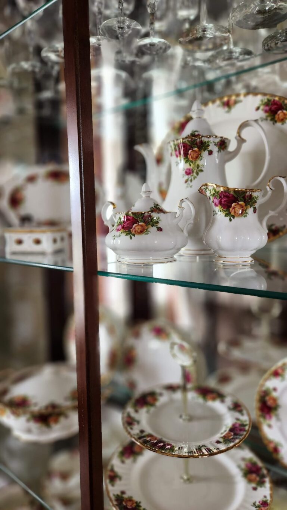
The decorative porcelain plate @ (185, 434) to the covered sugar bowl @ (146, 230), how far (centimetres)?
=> About 31.8 cm
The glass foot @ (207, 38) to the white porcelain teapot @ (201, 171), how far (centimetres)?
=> About 21.1 cm
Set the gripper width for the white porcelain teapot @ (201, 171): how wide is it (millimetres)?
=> About 219 mm
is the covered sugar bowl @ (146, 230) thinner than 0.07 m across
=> No
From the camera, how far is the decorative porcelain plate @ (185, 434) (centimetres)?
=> About 74.4 cm
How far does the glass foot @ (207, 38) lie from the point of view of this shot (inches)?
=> About 30.1 in
